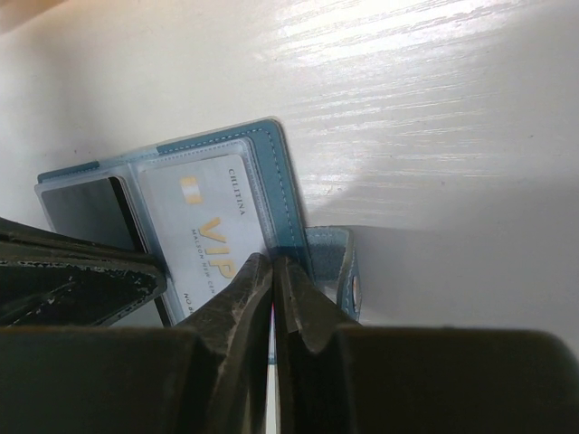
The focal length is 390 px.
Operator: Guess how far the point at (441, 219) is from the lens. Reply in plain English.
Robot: From the viewpoint of this photo, the point at (441, 219) is 12.4 cm away.
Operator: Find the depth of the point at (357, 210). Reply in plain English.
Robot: The point at (357, 210) has a depth from the camera of 13.6 cm.
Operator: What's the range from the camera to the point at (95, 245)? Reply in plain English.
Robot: In camera coordinates, the point at (95, 245) has a depth of 17.1 cm.
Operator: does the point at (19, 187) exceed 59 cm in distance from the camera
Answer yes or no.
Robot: no
